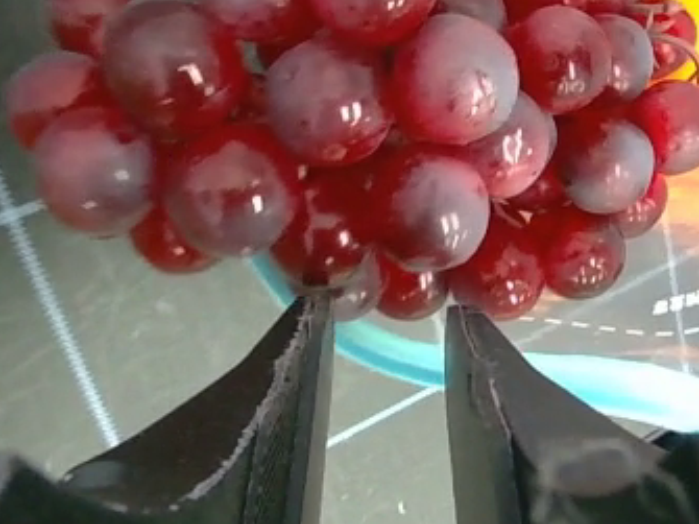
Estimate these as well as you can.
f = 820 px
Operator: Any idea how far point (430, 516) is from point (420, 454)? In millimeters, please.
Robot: Around 27 mm.
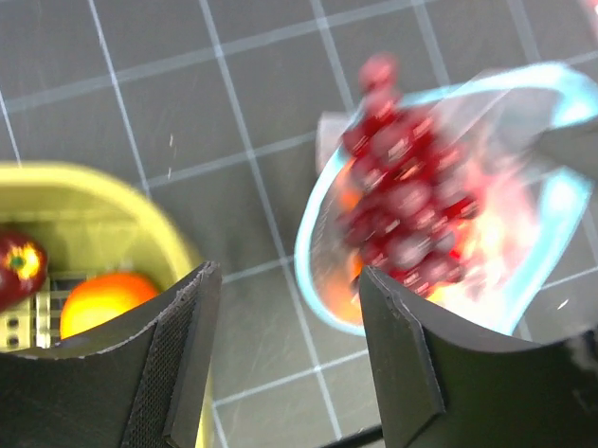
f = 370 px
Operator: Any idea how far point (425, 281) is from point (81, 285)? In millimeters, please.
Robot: Around 243 mm.
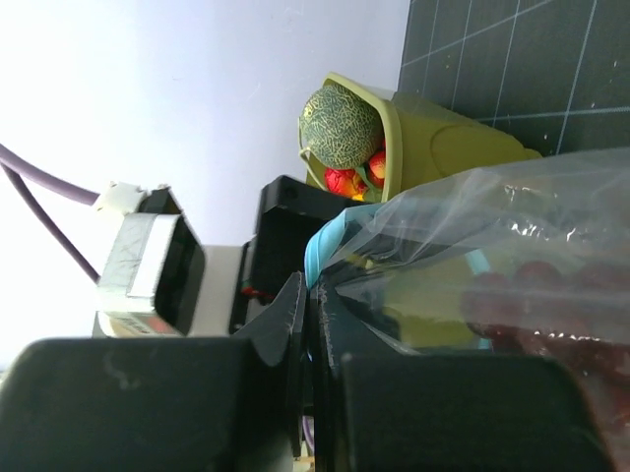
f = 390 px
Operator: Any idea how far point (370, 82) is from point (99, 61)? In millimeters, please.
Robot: Around 500 mm.
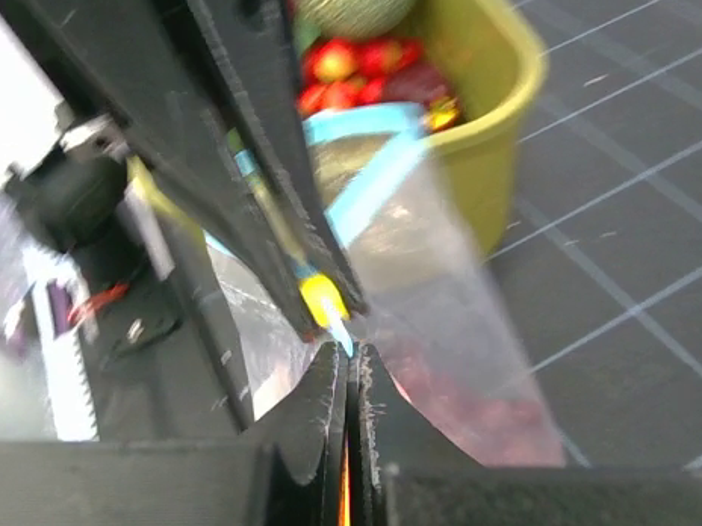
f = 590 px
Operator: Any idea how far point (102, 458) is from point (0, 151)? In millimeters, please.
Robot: Around 842 mm.
